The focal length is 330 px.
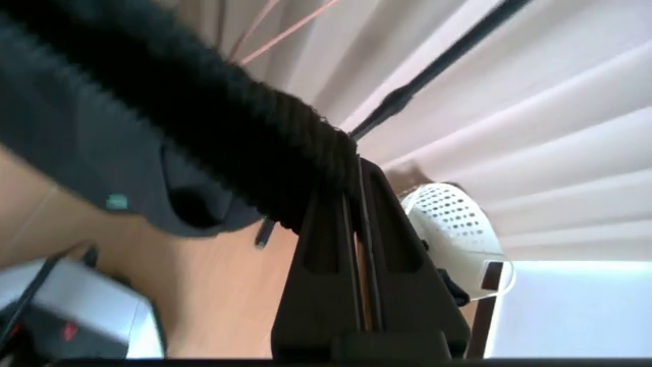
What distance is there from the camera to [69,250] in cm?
99.8

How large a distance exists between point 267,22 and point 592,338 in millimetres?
1345

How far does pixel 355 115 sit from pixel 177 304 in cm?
81.8

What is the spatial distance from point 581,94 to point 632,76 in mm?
76

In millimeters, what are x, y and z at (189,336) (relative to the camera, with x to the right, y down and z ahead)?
(-431, 493, 1058)

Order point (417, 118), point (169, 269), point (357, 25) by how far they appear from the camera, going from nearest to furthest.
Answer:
point (357, 25) < point (417, 118) < point (169, 269)

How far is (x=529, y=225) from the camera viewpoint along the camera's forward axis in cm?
112.8

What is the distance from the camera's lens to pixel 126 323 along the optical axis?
2.610 ft

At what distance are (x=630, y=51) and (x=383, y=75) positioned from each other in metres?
0.42

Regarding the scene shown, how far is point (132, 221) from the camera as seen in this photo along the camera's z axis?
1078 mm

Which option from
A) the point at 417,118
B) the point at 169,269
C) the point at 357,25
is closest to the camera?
the point at 357,25

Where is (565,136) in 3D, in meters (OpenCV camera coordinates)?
(0.524, -0.102, 0.712)

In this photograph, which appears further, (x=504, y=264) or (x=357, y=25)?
(x=504, y=264)

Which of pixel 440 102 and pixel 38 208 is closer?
pixel 440 102

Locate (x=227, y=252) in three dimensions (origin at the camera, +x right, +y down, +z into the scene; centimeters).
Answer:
(-33.7, 24.1, 115.8)

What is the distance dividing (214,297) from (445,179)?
0.87 m

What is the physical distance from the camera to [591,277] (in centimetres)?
112.2

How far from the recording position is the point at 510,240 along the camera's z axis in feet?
4.13

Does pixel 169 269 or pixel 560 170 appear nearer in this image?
pixel 560 170

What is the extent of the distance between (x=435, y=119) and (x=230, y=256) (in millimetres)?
802

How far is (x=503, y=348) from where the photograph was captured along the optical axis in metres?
1.28

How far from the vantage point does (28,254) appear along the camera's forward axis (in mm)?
958

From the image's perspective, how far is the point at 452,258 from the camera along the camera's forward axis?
1302mm
